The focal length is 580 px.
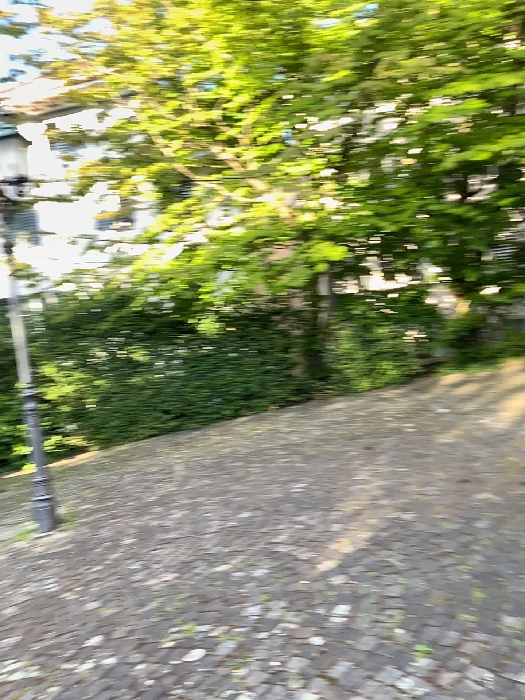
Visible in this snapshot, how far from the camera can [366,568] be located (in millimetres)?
2934

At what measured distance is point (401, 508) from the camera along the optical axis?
373 cm

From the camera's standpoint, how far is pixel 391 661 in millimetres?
2141

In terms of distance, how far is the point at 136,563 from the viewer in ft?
12.2

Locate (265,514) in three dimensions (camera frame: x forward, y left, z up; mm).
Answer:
(4250, -29, -1256)

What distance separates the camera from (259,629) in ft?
8.47

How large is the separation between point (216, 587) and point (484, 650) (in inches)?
57.5

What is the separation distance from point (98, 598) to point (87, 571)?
0.54 m

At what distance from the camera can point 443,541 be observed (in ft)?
10.1

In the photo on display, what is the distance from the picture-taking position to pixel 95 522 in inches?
196

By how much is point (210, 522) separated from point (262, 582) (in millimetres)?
1291

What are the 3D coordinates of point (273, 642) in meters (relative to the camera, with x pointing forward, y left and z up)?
(2.45, -0.05, -1.26)

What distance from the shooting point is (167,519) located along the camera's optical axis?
4.58m

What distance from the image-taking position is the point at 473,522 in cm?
326

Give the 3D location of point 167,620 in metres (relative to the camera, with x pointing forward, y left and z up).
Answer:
(2.83, 0.46, -1.36)
